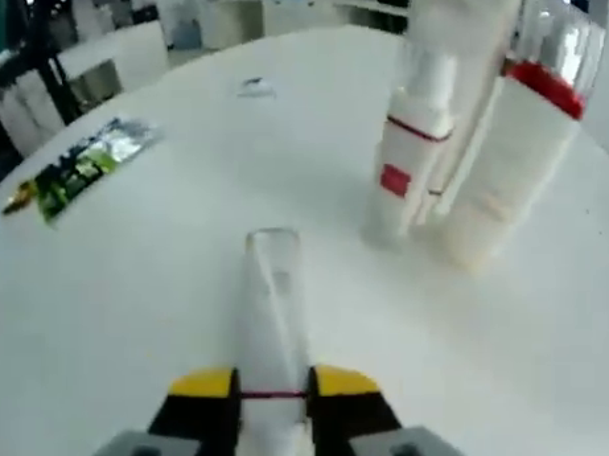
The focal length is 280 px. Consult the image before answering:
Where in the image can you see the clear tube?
(271,327)

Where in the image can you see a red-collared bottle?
[518, 150]

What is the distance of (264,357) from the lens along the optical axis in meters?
0.096

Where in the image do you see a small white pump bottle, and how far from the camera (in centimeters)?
(412, 163), 11.5 centimeters

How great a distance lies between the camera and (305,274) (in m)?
0.152

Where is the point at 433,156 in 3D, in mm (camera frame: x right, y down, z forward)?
(57, -32, 110)

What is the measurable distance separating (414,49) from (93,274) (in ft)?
0.730

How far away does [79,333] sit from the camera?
0.117 metres

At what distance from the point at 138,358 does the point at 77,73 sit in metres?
1.851

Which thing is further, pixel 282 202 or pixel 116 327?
pixel 282 202

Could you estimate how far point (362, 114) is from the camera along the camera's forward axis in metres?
0.274

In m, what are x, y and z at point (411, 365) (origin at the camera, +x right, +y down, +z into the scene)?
(0.056, 0.068, 0.120)

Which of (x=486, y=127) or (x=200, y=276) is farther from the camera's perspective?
(x=200, y=276)

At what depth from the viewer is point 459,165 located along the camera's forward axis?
137 mm

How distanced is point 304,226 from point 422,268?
0.078m

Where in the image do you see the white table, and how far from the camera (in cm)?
(115,274), 14.6 cm

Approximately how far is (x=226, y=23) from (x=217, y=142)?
345.2 centimetres

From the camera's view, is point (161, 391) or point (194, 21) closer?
point (161, 391)

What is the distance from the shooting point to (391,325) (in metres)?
0.134

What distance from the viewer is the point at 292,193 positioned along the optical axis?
0.192m

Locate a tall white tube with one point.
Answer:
(461, 24)

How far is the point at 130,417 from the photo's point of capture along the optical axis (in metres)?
0.093
